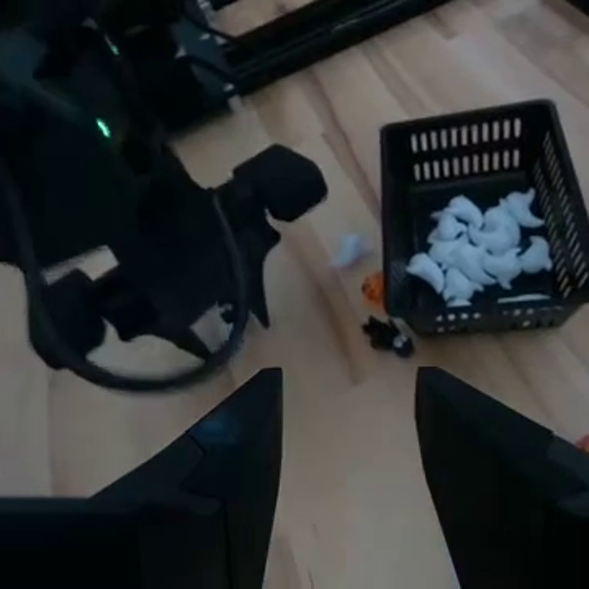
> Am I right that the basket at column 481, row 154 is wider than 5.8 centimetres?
yes
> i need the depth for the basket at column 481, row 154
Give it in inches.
about 14.9 inches
